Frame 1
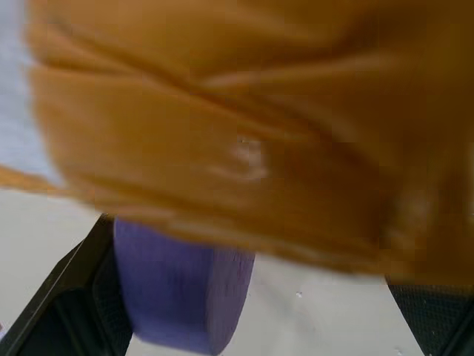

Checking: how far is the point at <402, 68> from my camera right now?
around 5.2 cm

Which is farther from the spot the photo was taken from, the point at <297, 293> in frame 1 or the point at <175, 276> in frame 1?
the point at <297, 293> in frame 1

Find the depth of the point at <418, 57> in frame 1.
around 5.1 cm

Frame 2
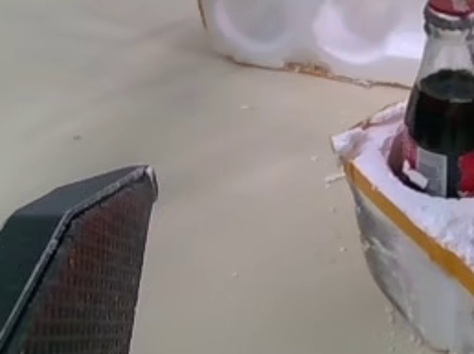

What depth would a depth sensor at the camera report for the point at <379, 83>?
around 58.7 cm

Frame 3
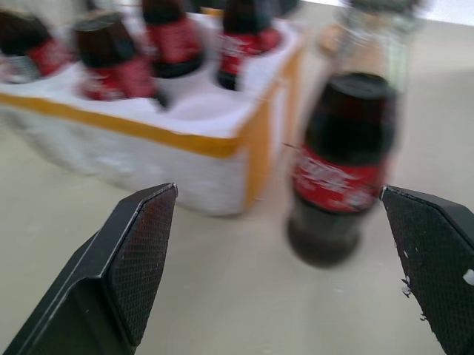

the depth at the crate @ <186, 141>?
around 17.4 cm

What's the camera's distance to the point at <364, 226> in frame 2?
around 39.0 cm

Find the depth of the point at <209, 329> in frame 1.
around 6.0 cm

